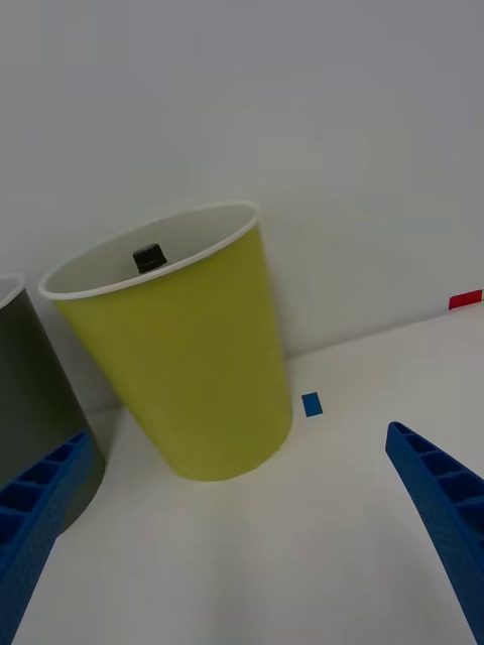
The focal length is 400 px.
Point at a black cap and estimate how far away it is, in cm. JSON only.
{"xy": [149, 258], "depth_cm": 41.9}
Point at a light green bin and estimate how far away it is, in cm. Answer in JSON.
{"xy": [192, 363], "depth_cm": 32.1}
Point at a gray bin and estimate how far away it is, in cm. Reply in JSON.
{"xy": [35, 394], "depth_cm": 35.8}
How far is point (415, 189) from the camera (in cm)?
45.6
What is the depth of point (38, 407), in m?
0.360
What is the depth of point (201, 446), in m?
0.370
